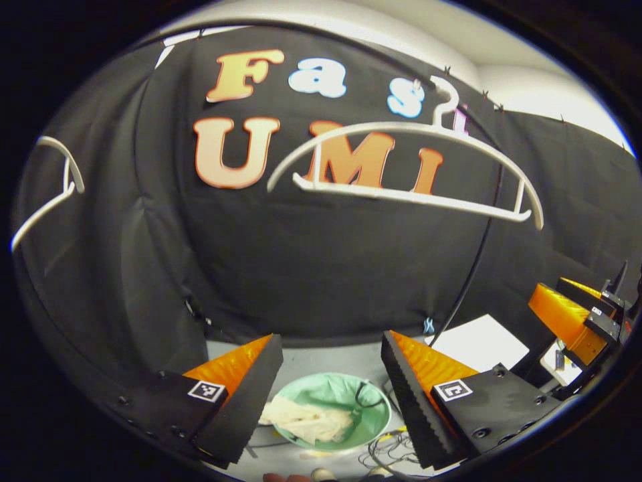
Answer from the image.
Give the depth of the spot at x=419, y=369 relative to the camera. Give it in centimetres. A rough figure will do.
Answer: 9
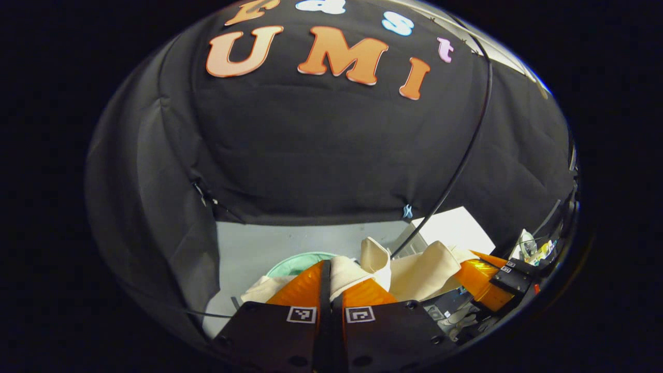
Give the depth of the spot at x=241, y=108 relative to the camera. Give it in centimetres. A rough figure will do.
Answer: 53
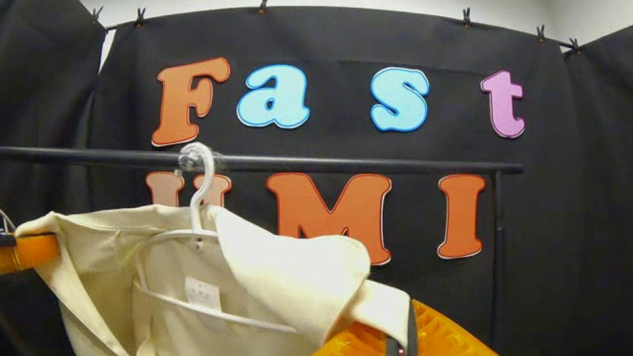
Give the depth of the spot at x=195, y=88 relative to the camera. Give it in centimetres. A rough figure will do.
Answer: 100
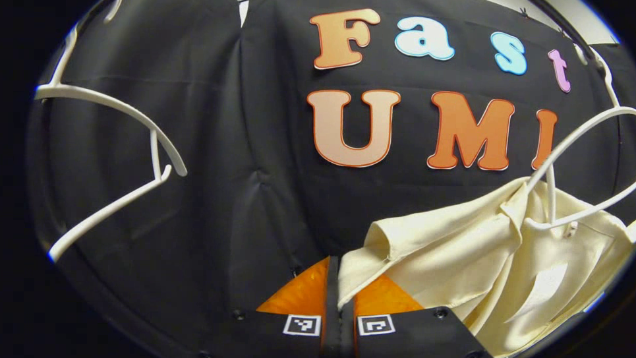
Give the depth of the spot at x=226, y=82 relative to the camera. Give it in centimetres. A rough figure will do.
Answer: 62
